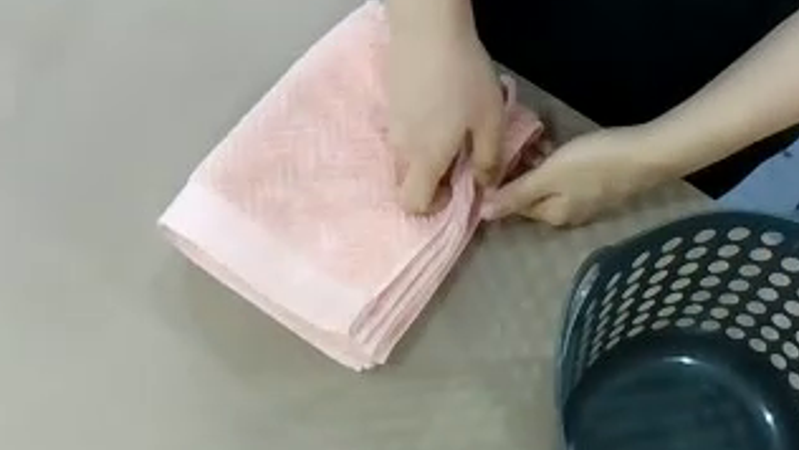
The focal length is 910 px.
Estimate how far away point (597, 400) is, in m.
0.68
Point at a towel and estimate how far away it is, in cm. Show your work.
Pixel: (337, 211)
Endpoints: (252, 107), (454, 264)
Apparent span = sqrt((454 - 252)^2 + (264 - 107)^2) = 256 px
Real span ≈ 19.8 cm
Distance from the camera = focal length * real span / apparent span = 910 * 19.8 / 256 = 70.4 cm
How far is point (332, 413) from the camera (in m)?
0.67
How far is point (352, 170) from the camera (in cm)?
66.9
